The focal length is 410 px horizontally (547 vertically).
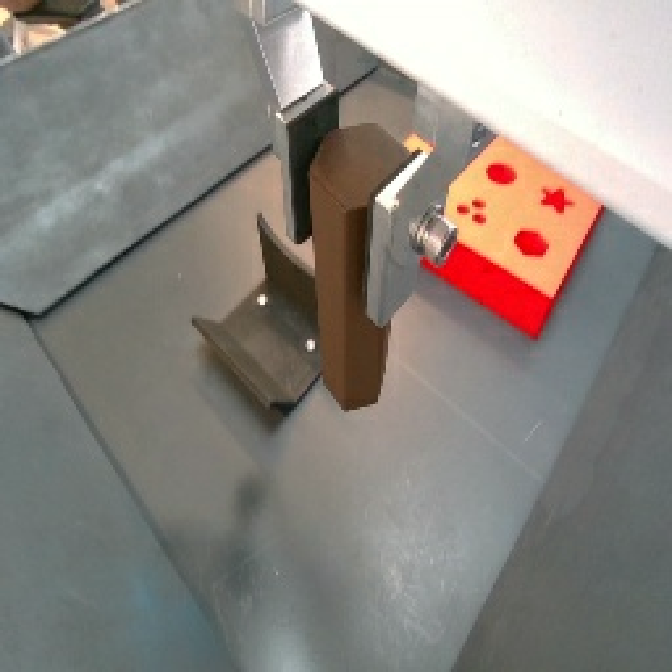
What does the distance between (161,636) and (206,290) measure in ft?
0.951

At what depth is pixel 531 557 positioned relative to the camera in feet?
0.990

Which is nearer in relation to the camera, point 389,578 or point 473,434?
point 389,578

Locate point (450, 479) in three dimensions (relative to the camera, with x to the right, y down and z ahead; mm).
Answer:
(107, 94, 359)

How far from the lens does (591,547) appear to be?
276 mm

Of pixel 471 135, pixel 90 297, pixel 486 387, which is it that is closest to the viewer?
pixel 471 135

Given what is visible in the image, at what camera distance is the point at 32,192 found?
481 millimetres

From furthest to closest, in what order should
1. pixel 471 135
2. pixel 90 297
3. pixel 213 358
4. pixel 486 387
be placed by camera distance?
1. pixel 90 297
2. pixel 213 358
3. pixel 486 387
4. pixel 471 135

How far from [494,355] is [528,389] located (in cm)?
4.1

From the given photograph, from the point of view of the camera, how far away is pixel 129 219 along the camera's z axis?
0.528 m

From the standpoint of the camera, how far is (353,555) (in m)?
0.332

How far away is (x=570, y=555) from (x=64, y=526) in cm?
36.5

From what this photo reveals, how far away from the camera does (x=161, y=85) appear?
557mm

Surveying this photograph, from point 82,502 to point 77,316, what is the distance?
21.8 cm

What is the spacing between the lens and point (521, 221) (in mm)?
444

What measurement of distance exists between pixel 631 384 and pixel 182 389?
42.3 cm

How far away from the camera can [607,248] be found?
48.8 centimetres

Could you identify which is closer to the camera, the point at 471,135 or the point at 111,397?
the point at 471,135

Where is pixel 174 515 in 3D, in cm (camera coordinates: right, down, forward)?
(-13.4, 11.8, 35.5)

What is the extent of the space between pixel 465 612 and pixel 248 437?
0.708 ft

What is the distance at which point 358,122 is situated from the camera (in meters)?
0.656

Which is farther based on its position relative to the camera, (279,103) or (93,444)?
(93,444)

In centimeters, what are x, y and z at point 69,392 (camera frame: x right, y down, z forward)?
(-27.3, 4.5, 42.8)
